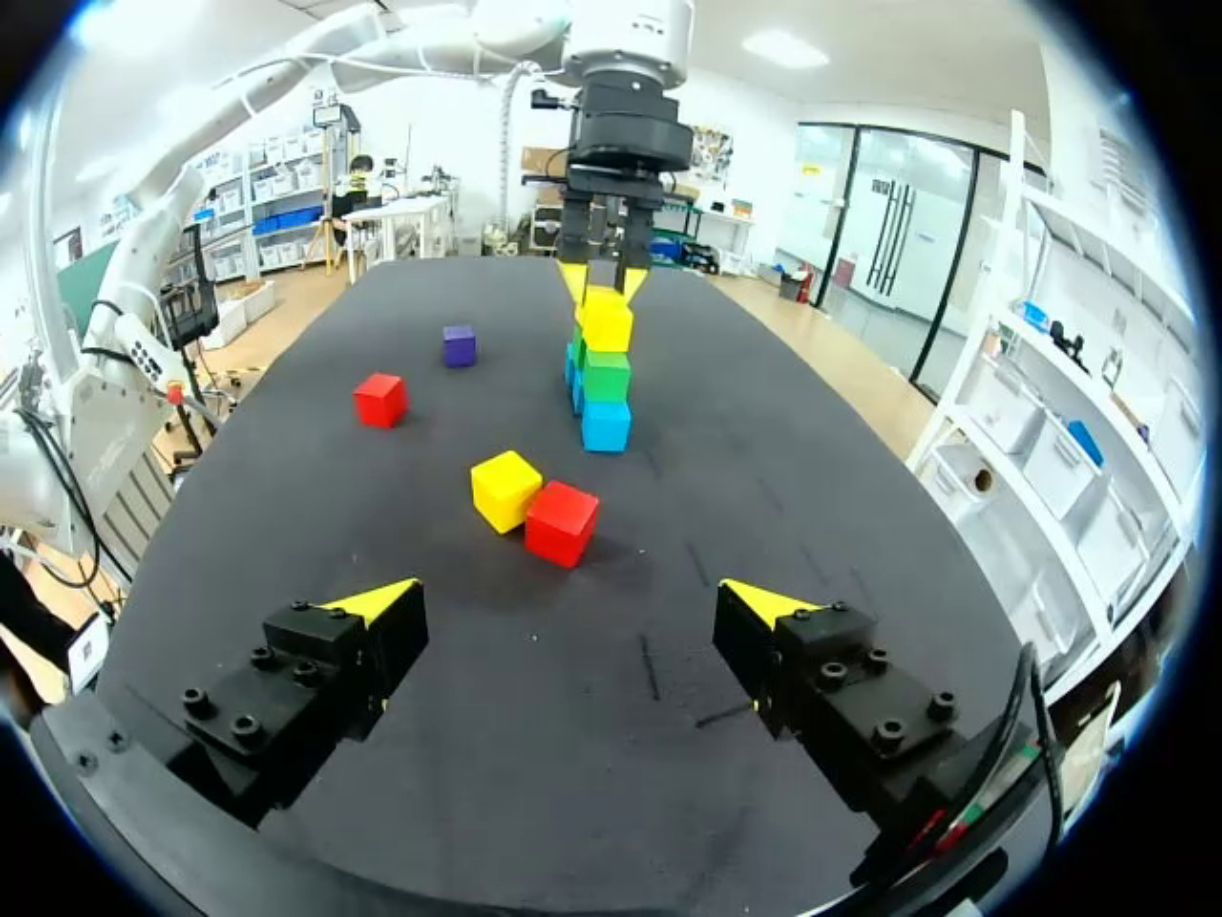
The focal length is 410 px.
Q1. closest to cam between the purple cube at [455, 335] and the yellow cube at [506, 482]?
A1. the yellow cube

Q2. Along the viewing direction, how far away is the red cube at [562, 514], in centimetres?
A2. 20 centimetres

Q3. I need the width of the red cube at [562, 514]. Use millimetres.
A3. 34 millimetres

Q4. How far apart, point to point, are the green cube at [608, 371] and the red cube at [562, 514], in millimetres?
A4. 116 millimetres

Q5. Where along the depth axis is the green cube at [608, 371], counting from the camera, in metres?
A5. 0.28 metres

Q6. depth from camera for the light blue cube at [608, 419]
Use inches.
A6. 11 inches

